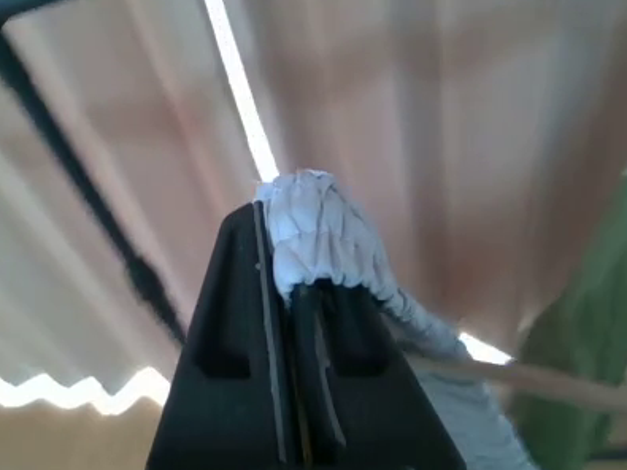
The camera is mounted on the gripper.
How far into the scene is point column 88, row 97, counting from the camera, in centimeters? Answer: Estimated at 61.1cm.
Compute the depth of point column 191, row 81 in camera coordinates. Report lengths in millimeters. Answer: 596mm.
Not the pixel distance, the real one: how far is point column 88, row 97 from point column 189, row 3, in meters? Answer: Looks like 0.184m.
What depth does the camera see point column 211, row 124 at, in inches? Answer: Maybe 25.2in.
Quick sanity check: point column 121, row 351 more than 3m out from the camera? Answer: no
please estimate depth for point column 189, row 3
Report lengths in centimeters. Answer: I'd estimate 53.1cm.
